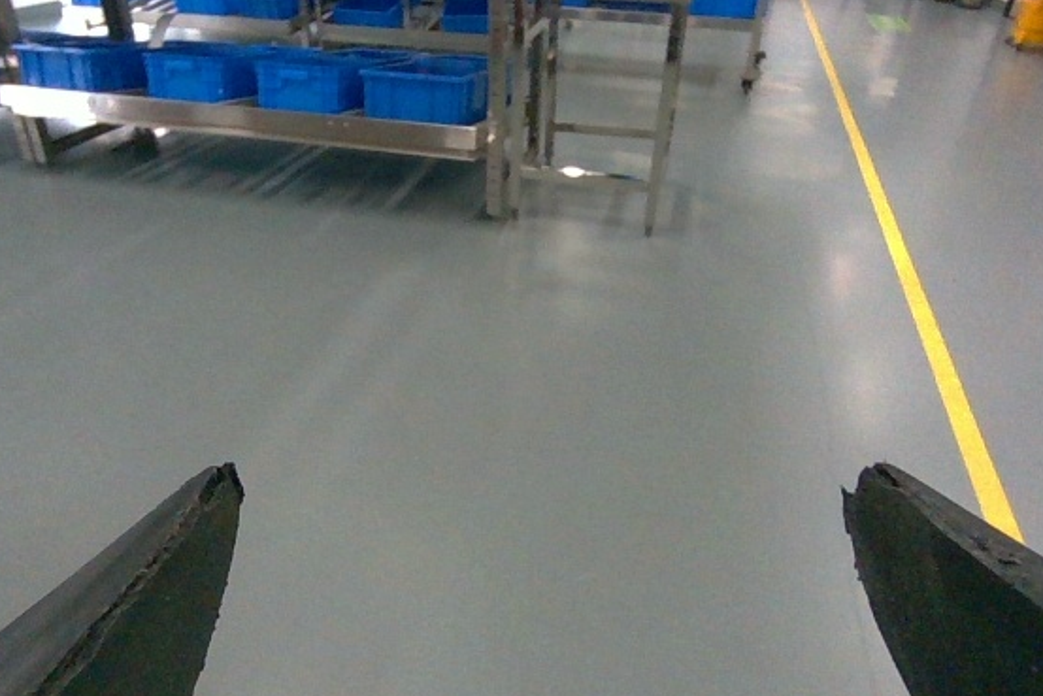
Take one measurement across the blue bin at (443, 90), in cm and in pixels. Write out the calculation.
Actual size: about 39.8 cm
Edges: (364, 90), (487, 90)
Size in pixels = 487 - 364 = 123 px
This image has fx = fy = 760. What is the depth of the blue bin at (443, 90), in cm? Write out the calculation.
Depth = focal length * actual size / size in pixels = 760 * 39.8 / 123 = 245.9 cm
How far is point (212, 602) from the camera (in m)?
0.09
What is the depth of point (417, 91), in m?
2.38
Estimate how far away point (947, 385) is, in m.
1.80
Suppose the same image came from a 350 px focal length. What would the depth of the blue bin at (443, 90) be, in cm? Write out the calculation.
Depth = focal length * actual size / size in pixels = 350 * 39.8 / 123 = 113.3 cm
